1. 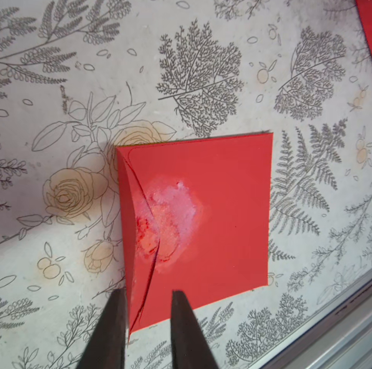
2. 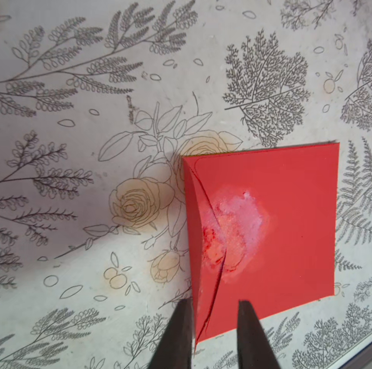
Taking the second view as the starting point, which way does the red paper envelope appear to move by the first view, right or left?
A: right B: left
B: left
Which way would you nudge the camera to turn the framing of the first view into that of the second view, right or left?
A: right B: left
B: left
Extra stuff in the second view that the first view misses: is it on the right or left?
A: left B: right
A: left
